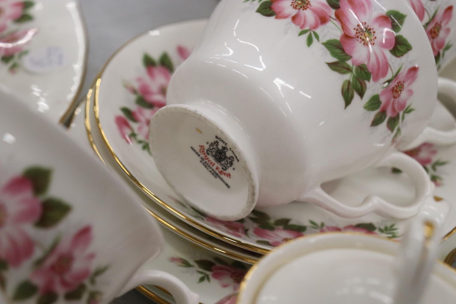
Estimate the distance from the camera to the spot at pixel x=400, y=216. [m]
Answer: Approximately 0.240 meters
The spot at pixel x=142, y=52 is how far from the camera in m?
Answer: Approximately 0.270 meters
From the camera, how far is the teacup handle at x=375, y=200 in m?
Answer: Approximately 0.237 meters
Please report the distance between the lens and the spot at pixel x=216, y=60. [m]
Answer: Approximately 0.209 meters
